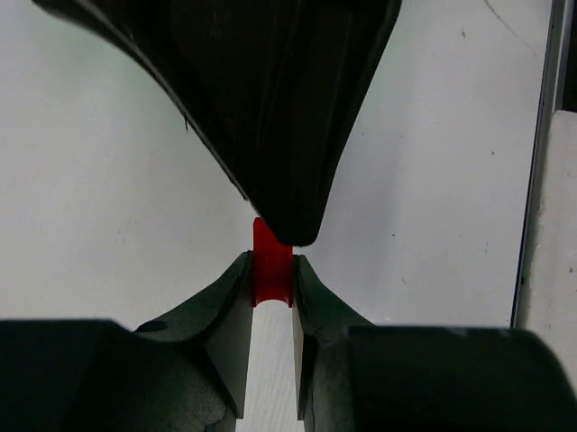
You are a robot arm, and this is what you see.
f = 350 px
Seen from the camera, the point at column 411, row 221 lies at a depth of 35.0 cm.
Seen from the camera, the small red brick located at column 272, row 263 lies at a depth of 13.4 cm.
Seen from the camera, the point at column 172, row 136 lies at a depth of 35.6 cm.
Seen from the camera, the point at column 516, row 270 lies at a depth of 34.6 cm.
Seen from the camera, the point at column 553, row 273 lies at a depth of 34.2 cm.
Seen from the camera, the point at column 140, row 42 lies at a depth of 7.7 cm.
